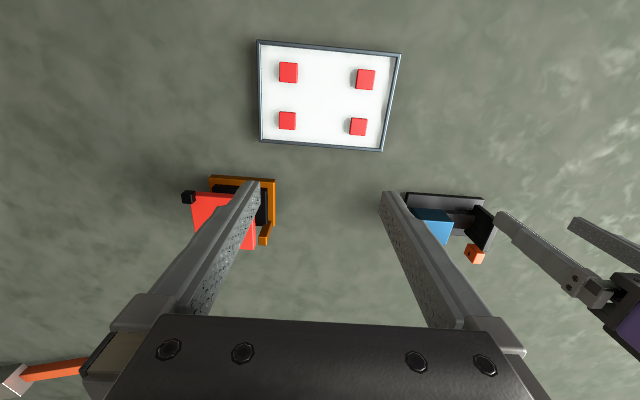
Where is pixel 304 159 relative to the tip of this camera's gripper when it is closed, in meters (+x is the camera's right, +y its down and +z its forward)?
(-0.027, -0.067, 0.253)

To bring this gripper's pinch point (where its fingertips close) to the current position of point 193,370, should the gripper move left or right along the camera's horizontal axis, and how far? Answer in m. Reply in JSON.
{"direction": "left", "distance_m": 0.025}

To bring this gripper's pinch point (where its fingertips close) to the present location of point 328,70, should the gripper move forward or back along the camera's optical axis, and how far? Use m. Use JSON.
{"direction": "forward", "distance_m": 0.187}

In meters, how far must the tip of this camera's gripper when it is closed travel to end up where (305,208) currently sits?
0.296

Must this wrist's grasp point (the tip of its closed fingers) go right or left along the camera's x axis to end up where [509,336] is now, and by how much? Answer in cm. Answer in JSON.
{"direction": "right", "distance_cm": 5.4}

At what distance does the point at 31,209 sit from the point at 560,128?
93.8cm

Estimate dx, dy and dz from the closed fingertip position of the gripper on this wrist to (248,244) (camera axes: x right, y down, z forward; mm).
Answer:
(-113, 72, 222)

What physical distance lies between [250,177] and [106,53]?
261 mm

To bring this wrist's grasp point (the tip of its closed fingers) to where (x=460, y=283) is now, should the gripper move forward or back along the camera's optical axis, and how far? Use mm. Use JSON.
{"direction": "back", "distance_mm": 78}

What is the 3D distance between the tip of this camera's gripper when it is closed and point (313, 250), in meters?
0.354

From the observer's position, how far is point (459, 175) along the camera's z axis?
1.425ft

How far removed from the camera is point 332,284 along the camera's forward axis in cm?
54.7

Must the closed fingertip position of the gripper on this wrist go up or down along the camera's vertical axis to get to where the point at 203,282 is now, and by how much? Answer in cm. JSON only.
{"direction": "down", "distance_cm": 3.0}

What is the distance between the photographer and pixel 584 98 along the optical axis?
1.244 feet

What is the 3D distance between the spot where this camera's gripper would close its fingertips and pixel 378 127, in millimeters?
265

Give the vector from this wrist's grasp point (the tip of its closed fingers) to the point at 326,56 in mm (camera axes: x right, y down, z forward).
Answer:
(9, -199, 179)

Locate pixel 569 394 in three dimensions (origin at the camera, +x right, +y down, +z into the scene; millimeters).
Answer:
(749, 584, 743)

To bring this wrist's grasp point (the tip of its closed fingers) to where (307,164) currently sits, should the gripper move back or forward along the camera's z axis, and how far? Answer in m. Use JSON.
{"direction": "forward", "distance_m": 0.257}

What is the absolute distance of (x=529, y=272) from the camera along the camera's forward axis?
1.746 feet

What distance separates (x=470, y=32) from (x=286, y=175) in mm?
339
